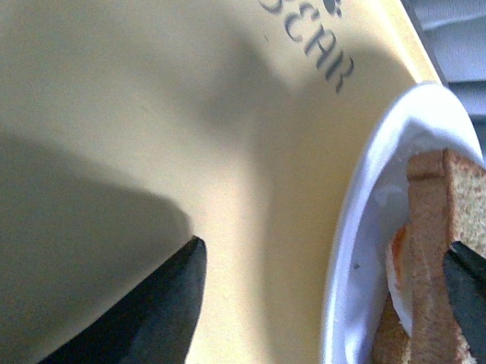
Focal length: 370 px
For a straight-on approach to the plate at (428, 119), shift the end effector 54 mm to the right and 9 mm up.
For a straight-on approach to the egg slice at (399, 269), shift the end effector 42 mm to the right and 51 mm down.
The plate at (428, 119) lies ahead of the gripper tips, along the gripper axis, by 78 mm.
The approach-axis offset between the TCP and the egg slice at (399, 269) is 45 mm.
